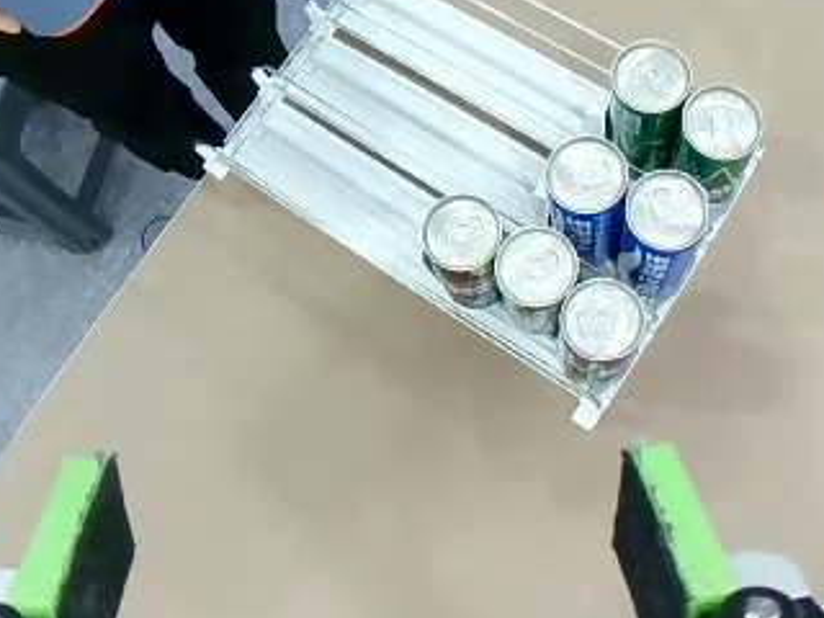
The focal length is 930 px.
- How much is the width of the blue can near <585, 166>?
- 4.4 cm
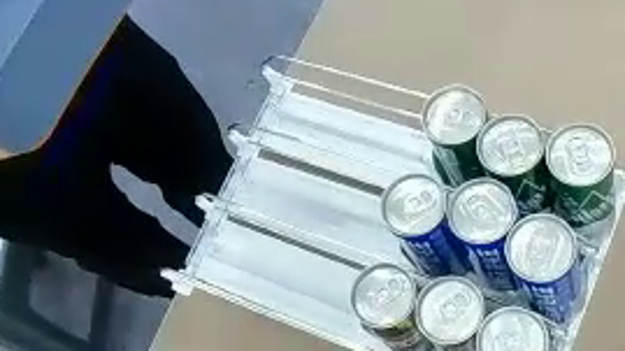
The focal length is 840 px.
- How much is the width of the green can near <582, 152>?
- 4.7 cm
